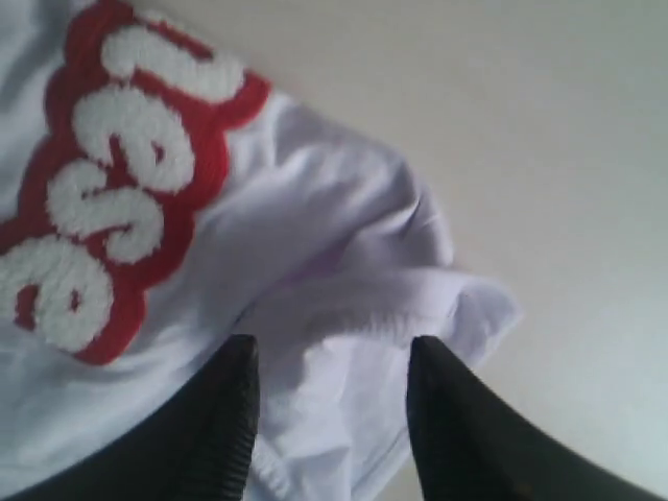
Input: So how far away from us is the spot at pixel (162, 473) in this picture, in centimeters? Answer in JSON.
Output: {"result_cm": 6.6}
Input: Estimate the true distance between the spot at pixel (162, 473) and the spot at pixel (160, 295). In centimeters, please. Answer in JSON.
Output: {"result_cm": 16.8}
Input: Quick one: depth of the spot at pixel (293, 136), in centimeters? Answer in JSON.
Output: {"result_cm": 22.7}
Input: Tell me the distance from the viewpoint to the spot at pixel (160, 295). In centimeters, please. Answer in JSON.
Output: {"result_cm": 22.5}
